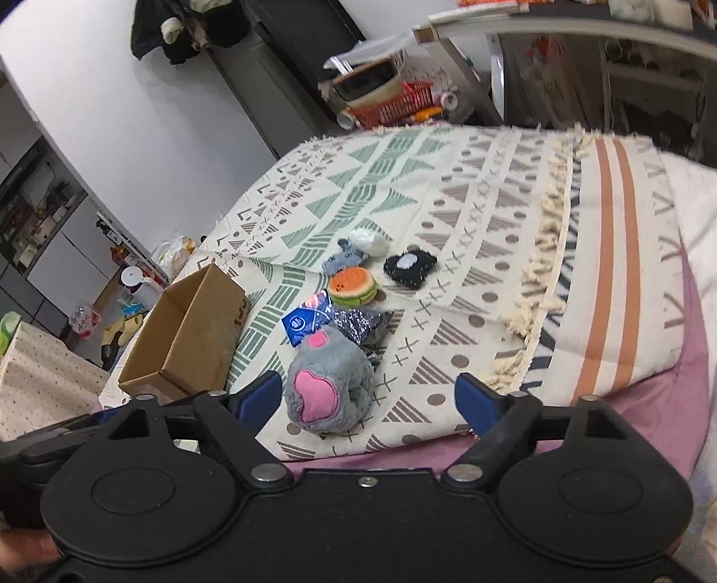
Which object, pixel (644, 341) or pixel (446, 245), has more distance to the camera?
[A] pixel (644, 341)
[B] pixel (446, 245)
B
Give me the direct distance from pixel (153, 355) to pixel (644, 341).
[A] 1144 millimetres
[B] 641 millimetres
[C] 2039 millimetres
B
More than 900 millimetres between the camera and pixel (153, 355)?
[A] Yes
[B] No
B
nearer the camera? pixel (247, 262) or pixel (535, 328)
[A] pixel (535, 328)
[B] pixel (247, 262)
A
